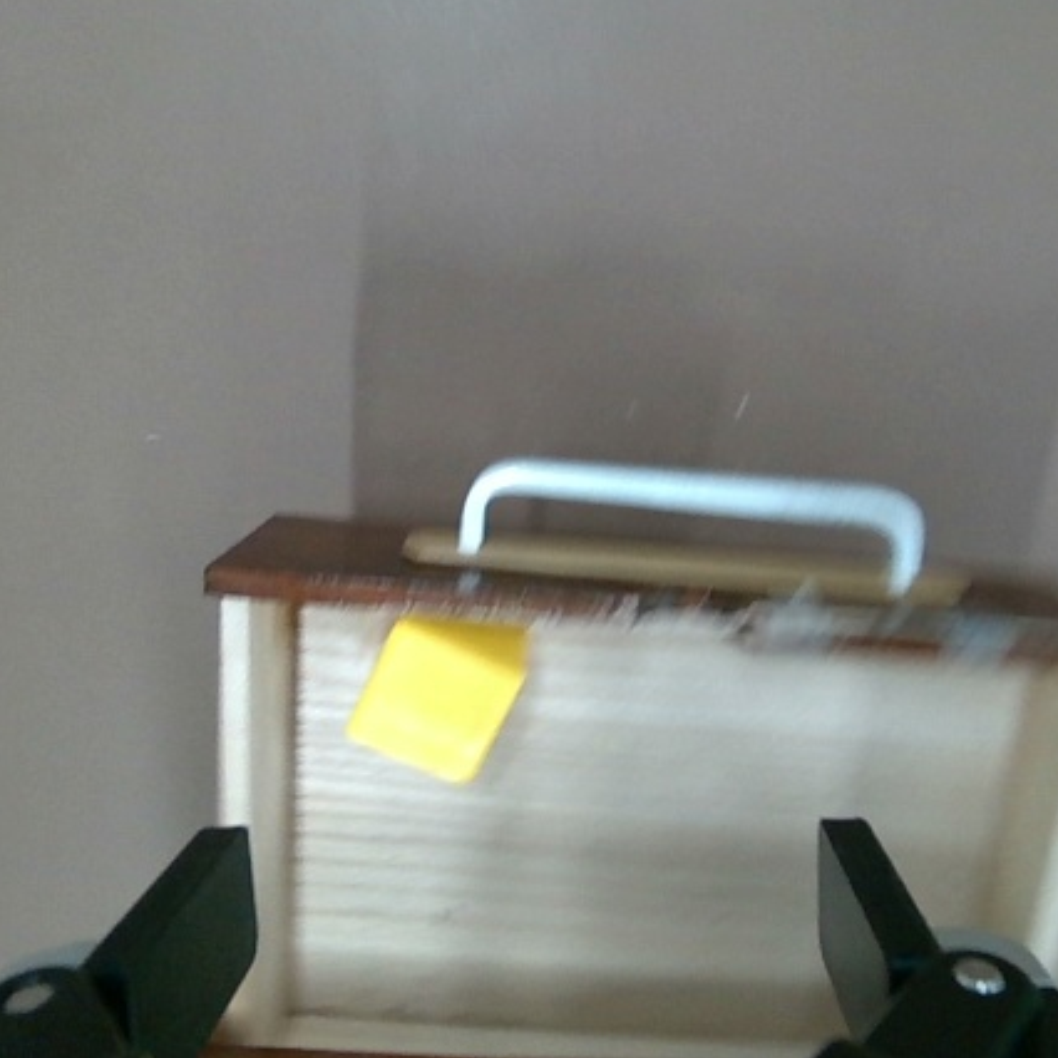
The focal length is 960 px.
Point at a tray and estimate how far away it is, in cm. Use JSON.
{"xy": [671, 860], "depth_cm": 42.6}
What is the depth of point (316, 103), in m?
0.428
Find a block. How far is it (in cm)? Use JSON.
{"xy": [440, 694], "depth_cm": 33.9}
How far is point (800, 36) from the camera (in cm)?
42.3
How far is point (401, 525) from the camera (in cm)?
48.1
